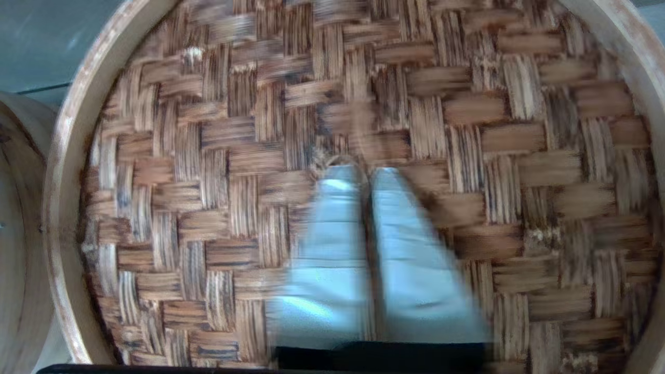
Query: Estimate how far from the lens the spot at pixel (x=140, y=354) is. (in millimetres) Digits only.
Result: 158
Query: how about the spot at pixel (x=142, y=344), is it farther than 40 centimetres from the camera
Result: No.
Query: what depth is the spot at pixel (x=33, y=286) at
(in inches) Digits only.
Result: 9
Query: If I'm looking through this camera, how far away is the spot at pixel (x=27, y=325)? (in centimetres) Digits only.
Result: 22
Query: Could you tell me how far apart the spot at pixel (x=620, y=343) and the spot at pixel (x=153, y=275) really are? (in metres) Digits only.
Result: 0.20
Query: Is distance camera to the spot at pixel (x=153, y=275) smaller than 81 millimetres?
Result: No.
